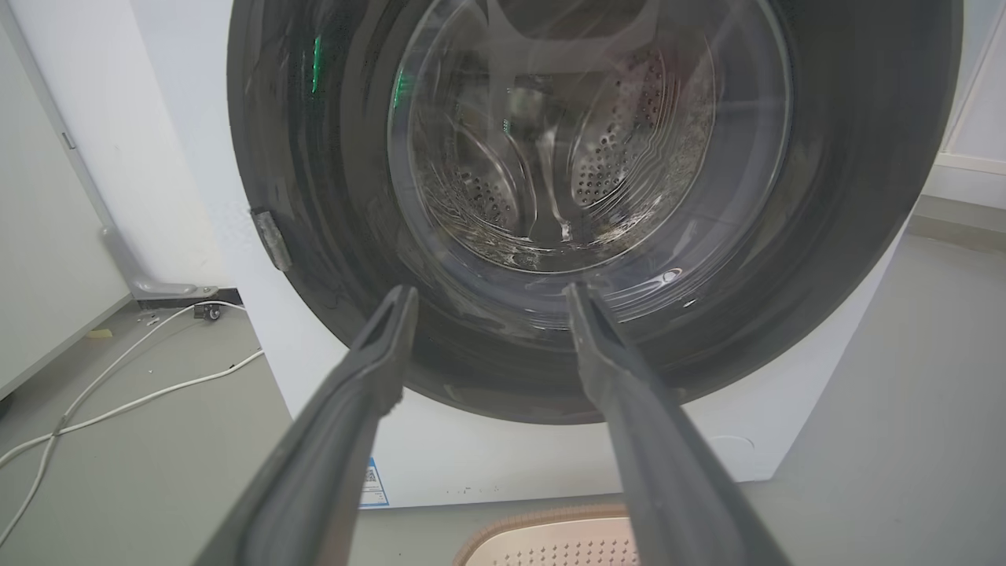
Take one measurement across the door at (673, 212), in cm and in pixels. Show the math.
Actual size: about 49.7 cm
Edge pixels: (251, 212), (909, 212)
Apparent size = 909 - 251 = 658 px
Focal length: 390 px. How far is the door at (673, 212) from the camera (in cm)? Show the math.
Depth = focal length * actual size / apparent size = 390 * 49.7 / 658 = 29.5 cm
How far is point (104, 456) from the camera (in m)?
0.64
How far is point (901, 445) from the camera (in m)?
0.59
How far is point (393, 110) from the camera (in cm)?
28.0
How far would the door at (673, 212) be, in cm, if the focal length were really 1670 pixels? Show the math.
Depth = focal length * actual size / apparent size = 1670 * 49.7 / 658 = 126.1 cm
